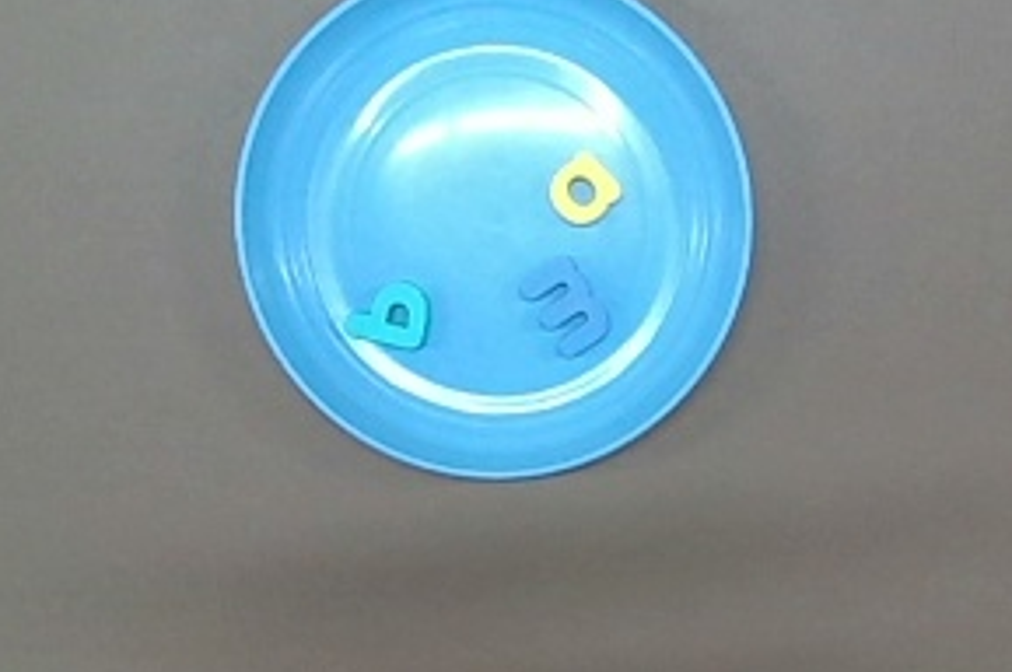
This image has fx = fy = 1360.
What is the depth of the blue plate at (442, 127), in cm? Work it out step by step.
Actual span ≈ 19.9 cm
Edge pixels: (236, 218), (754, 218)
Span in the image = 754 - 236 = 518 px
Depth = focal length * actual span / span in the image = 1360 * 19.9 / 518 = 52.2 cm
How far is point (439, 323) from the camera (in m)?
0.54
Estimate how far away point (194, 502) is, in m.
0.56
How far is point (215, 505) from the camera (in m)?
0.56
